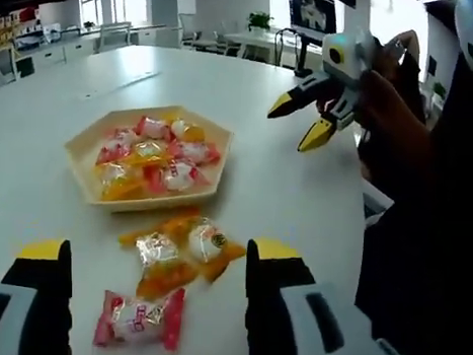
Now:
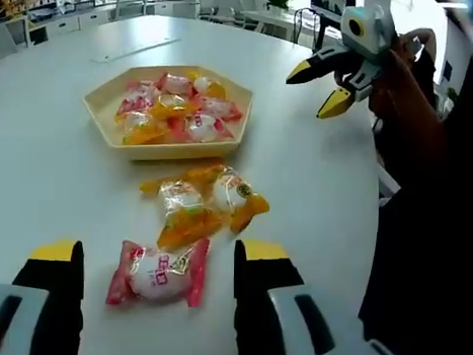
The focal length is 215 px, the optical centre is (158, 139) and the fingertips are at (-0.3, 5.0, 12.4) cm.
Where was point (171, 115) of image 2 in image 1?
[148, 165]
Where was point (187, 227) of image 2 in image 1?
[162, 278]
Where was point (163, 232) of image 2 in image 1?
[140, 284]
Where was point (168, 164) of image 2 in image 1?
[145, 215]
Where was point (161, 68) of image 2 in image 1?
[140, 111]
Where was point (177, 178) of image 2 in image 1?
[153, 231]
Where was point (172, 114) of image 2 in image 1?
[149, 164]
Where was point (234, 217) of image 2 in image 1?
[209, 266]
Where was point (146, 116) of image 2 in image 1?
[123, 167]
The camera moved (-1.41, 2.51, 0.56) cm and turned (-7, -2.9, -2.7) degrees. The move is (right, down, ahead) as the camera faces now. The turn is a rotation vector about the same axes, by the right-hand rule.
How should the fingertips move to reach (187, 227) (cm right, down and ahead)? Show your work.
In image 1: (162, 278)
Lens distortion: too large to triangulate
Estimated depth ≈ 14.0 cm
Right of the camera ≈ 2.0 cm
Down from the camera ≈ 6.1 cm
Offset = (right, down, depth) − fingertips = (2.0, 6.1, 14.0) − (-0.3, 5.0, 12.4) = (2.3, 1.1, 1.6) cm
If I closed now, would that point be between the fingertips? no
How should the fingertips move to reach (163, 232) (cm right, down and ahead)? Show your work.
In image 1: (140, 284)
Lens distortion: too large to triangulate
Estimated depth ≈ 13.5 cm
Right of the camera ≈ 0.3 cm
Down from the camera ≈ 6.3 cm
Offset = (right, down, depth) − fingertips = (0.3, 6.3, 13.5) − (-0.3, 5.0, 12.4) = (0.6, 1.3, 1.1) cm
If I closed now, would that point be between the fingertips? maybe
